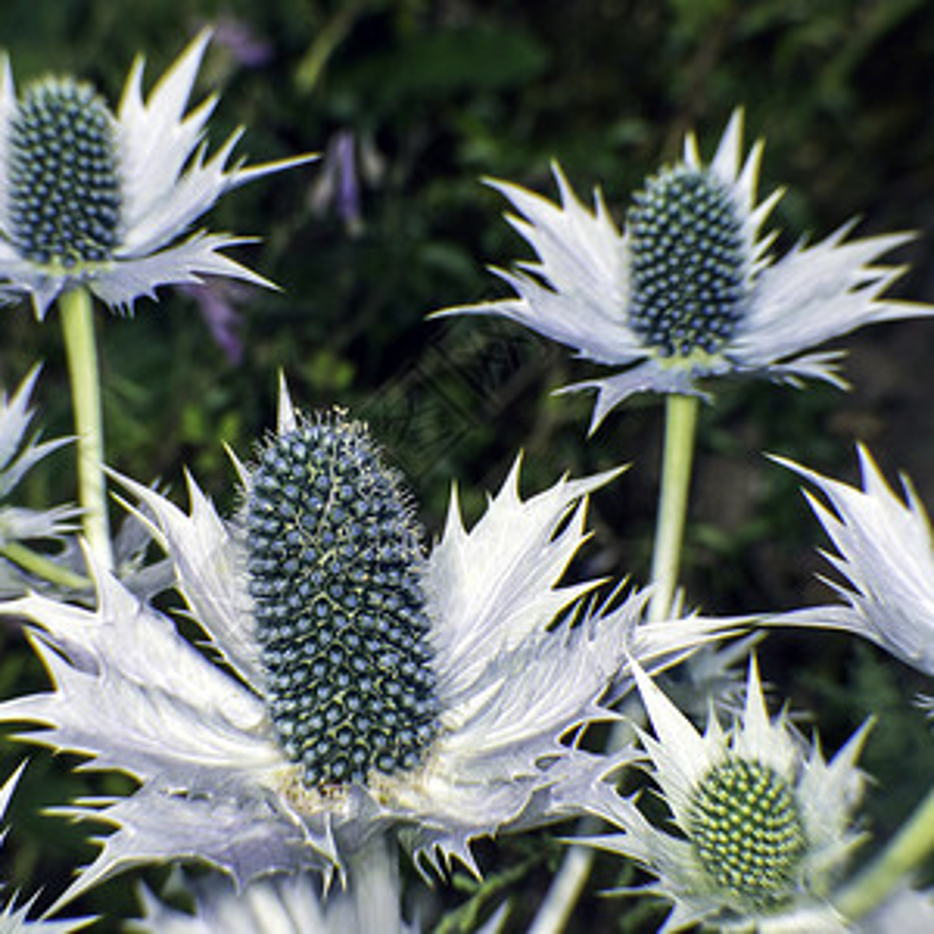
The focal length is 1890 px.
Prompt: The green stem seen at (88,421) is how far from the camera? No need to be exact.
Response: It's 30 cm away.

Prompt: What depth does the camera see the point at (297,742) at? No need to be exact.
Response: Close to 28 cm.

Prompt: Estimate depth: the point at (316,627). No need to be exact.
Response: The camera is 28 cm from the point at (316,627).

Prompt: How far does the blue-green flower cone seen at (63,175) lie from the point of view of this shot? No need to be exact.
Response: Approximately 33 cm.

